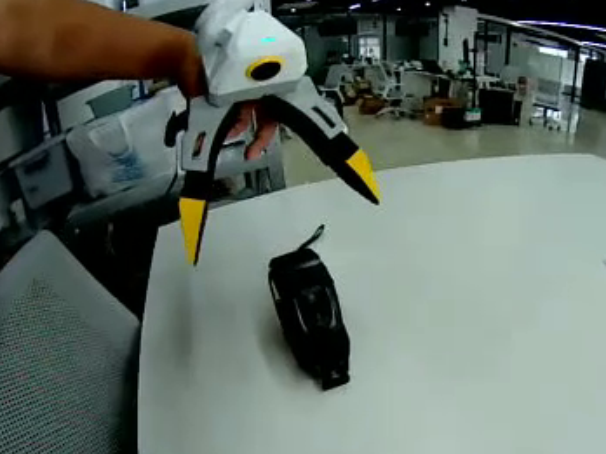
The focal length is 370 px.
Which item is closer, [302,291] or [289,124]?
[302,291]

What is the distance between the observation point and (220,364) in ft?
1.04

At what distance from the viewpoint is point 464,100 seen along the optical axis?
441.3 cm

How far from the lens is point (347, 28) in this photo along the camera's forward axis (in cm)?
563.5

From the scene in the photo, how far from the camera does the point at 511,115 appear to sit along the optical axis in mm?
4325

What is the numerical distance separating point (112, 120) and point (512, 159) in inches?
44.26

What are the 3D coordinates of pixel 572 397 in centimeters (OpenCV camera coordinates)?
(21.2, 13.0, 21.3)

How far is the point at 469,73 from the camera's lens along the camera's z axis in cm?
465.0

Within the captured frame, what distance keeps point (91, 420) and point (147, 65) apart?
325 mm

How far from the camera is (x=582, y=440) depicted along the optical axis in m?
0.18

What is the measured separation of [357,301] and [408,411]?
142 millimetres

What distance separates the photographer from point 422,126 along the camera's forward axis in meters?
4.39

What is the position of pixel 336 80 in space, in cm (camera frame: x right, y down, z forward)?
(38.4, -215.0, 509.8)

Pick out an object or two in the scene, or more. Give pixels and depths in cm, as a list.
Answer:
- tape measure (312, 310): 27.0 cm

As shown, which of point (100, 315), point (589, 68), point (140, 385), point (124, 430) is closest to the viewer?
point (124, 430)

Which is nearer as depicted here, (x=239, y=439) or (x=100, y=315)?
(x=239, y=439)

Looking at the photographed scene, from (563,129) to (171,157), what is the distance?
5.18m

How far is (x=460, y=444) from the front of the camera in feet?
0.67
